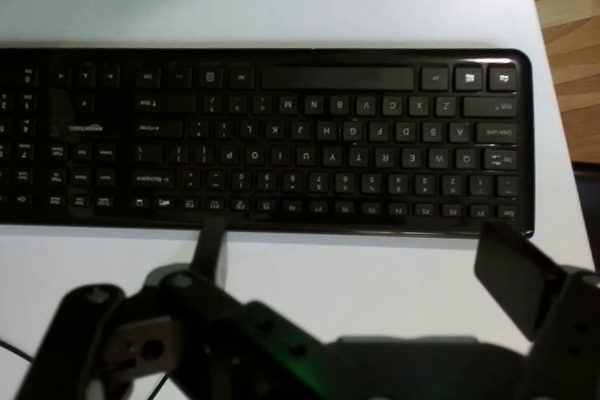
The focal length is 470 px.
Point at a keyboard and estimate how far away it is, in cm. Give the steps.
Pixel: (287, 140)
Endpoints: (232, 49), (232, 228)
Apparent size = 228 - 49 = 179 px
Physical size: about 13.4 cm
Distance from the camera = focal length * physical size / apparent size = 470 * 13.4 / 179 = 35.2 cm
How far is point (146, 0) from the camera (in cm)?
36.7
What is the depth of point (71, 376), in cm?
8.3
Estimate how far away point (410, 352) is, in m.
0.093
